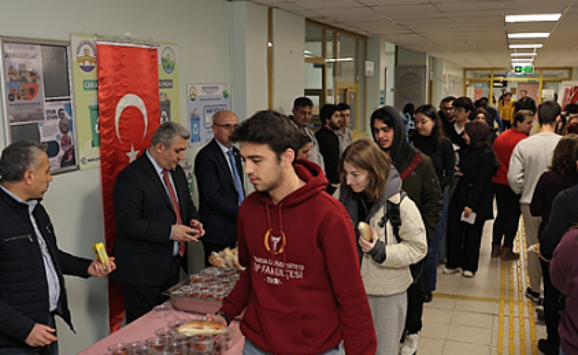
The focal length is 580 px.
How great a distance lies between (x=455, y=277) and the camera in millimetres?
6640

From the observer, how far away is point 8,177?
2.67 m

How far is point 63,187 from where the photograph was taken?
4001 millimetres

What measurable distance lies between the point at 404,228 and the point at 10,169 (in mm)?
2051

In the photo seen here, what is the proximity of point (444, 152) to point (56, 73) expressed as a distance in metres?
3.58

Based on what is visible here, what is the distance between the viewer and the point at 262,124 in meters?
2.12

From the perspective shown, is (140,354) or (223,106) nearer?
(140,354)

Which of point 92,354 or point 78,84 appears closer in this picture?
point 92,354

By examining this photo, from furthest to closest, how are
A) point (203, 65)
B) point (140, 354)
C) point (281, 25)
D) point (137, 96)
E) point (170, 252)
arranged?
point (281, 25), point (203, 65), point (137, 96), point (170, 252), point (140, 354)

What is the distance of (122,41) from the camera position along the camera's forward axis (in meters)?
4.52

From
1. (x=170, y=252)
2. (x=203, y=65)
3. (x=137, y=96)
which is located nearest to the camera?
(x=170, y=252)

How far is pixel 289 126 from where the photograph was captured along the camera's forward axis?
2.19 meters

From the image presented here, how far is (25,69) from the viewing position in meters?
3.62

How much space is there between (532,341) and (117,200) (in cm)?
359

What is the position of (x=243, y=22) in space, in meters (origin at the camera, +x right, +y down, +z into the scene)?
(-0.49, -1.62, 6.13)

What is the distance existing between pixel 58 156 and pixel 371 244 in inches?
89.1

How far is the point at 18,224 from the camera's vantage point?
2.69 meters

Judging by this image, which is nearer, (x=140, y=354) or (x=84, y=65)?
(x=140, y=354)

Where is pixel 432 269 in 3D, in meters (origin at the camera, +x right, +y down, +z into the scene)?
(1.38, 0.89, 5.61)

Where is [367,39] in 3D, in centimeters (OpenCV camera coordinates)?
(146, -256, 1091)

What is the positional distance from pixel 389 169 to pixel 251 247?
49.7 inches

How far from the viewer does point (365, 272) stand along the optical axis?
322 cm

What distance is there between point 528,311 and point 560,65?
2000cm
